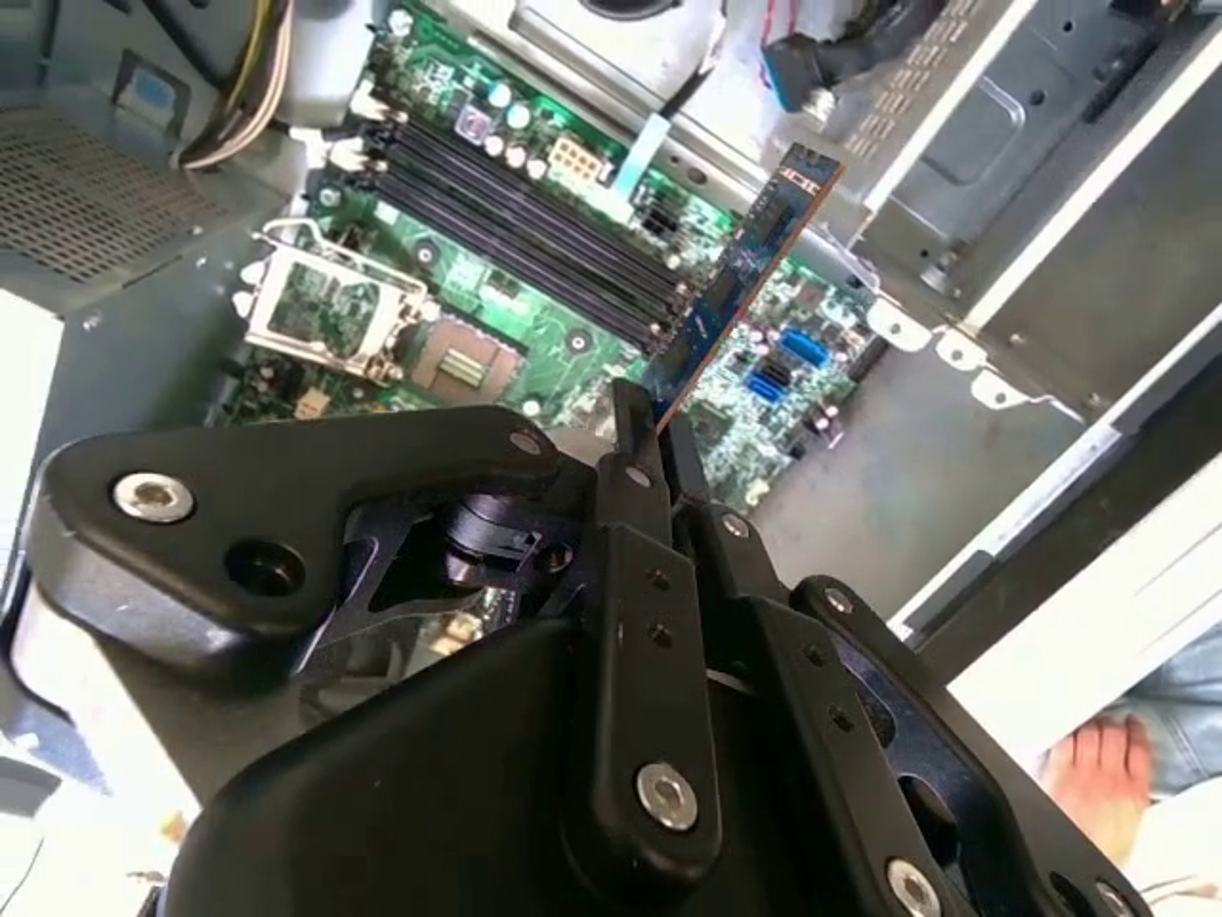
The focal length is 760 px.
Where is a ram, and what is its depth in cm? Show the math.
Position in the image: (737, 289)
Opposite edges: (660, 399), (819, 154)
Span in the image = √((819 - 660)² + (399 - 154)²) = 292 px
Real span ≈ 5.4 cm
Depth = focal length × real span / span in the image = 760 × 5.4 / 292 = 14.1 cm
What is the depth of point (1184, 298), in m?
0.21
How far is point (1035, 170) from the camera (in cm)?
30.9
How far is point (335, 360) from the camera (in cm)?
33.2
